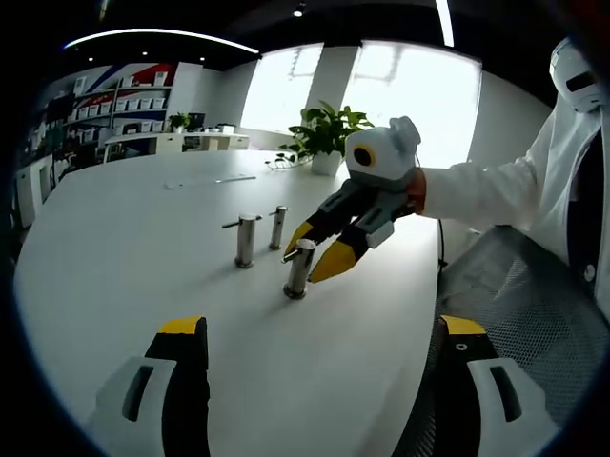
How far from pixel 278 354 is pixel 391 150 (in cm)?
21.9

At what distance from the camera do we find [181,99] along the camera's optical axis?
10.983 ft

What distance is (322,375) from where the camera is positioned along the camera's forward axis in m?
0.14

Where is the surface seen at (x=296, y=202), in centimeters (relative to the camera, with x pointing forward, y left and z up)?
(49.6, 5.5, 7.7)

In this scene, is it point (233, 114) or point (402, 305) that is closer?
point (402, 305)

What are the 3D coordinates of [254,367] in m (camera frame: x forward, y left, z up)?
(0.130, 0.051, -0.107)

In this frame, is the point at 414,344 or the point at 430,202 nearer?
the point at 414,344

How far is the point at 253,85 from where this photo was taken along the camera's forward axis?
335.1 centimetres

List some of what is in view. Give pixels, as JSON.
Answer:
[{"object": "wall signage", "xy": [124, 81]}]

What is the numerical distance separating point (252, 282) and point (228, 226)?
0.228 feet

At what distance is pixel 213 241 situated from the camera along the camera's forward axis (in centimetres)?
26.5

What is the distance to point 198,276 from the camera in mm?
198

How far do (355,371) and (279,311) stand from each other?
0.314 ft

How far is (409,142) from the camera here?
0.18 metres

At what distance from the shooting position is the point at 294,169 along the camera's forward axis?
0.89m

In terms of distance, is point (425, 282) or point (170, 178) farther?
point (170, 178)

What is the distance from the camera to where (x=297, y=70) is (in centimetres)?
270.9

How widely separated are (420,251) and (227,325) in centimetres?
41.2
